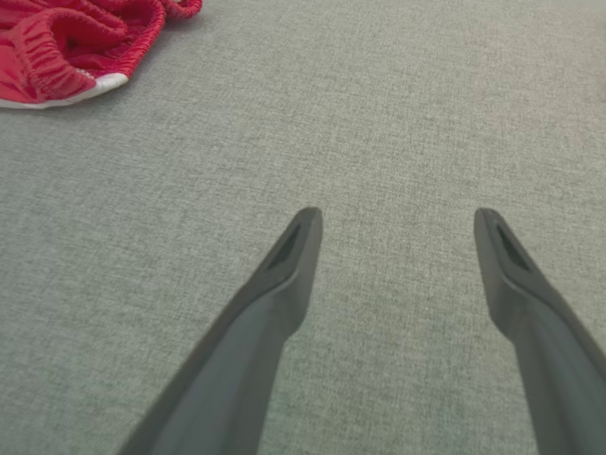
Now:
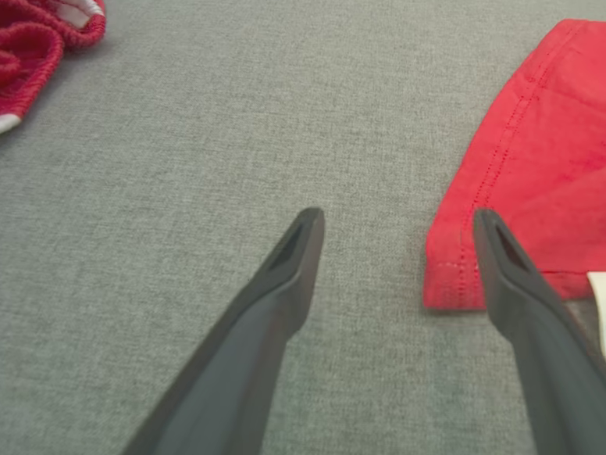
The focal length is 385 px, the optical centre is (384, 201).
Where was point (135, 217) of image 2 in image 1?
[231, 175]
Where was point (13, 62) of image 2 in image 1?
[122, 27]
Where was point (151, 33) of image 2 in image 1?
[239, 12]
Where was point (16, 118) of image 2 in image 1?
[125, 77]
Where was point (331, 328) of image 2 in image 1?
[407, 291]
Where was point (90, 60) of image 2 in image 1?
[185, 32]
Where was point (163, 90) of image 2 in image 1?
[253, 65]
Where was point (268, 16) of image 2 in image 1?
[346, 5]
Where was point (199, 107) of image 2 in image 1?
[286, 83]
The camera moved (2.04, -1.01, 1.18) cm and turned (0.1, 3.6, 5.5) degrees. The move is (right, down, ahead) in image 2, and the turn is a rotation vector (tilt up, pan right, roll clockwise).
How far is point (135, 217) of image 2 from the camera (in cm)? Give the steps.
In image 1: (231, 175)
Lens distortion: small
Corrected for the turn = (231, 175) rotated by (-0.1, -3.6, -5.5) degrees = (200, 191)
Disparity in x = 200 - 135 = 65 px
Pixels from centre = 200 - 384 = -184 px
Depth = (focal length * move right - pixels from centre * move ahead) / disparity = (385 * 2.04 - (-184) * 1.18) / 65 = (785.4 - (-217.12)) / 65 = 1002.52 / 65 = 15.4 cm
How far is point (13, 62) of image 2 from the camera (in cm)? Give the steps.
In image 1: (122, 27)
Lens distortion: too large to triangulate
Depth by eye: about 17.6 cm
